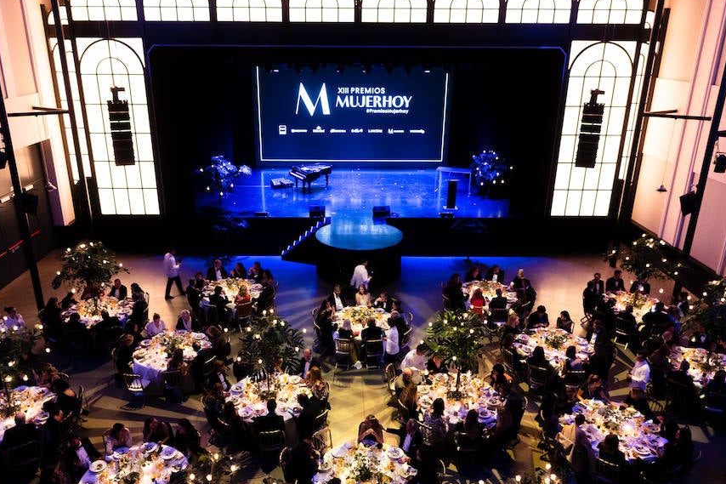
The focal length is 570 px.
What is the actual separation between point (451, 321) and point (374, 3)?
10.7 m

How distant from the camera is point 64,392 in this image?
29.3ft

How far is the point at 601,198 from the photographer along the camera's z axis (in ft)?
58.3

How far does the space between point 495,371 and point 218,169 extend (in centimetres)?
1212

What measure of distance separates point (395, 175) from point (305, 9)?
24.4ft

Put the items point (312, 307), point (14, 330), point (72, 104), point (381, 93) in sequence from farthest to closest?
1. point (381, 93)
2. point (72, 104)
3. point (312, 307)
4. point (14, 330)

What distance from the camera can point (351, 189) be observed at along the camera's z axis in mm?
19936

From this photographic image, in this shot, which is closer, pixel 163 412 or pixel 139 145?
pixel 163 412

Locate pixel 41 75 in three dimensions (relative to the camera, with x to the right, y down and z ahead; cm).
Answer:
(-885, -457, 1543)

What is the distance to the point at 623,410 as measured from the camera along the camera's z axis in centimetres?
869

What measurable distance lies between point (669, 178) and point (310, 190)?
11.0 metres

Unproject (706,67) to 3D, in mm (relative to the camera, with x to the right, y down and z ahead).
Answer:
(8484, -4300, 14423)

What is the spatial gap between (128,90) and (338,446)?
1255 centimetres

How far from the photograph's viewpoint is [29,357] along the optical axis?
9.31 m

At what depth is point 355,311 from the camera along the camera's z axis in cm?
1165

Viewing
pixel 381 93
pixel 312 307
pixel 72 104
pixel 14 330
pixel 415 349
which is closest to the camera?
pixel 14 330

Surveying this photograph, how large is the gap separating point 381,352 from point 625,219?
1065 centimetres

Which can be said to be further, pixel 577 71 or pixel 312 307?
pixel 577 71

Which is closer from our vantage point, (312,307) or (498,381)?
(498,381)

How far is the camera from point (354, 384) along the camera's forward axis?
35.1 feet

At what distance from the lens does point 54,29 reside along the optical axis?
15635 mm

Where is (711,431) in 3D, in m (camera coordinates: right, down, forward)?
(5.86, 3.20, 9.69)

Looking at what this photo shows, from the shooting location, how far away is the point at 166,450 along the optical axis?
769 centimetres
